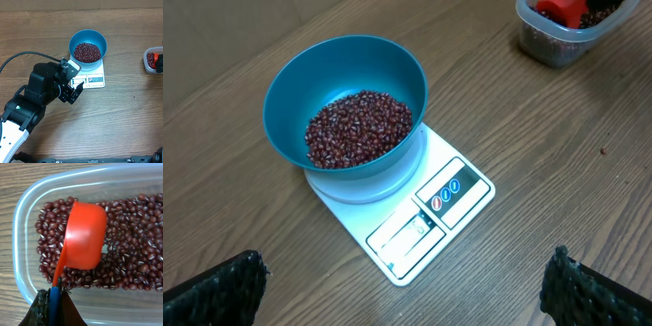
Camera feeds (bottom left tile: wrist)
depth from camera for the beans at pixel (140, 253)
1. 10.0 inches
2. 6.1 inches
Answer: 2.
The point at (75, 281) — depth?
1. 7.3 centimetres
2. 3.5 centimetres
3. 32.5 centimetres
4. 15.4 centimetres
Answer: 4.
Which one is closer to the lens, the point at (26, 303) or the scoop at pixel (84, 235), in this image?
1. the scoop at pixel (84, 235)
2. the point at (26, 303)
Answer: 1.
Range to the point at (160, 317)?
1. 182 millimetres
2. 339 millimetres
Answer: 1.
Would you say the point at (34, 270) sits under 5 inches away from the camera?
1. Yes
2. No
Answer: 2.
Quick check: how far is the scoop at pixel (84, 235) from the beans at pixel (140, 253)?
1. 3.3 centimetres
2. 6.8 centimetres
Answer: 2.
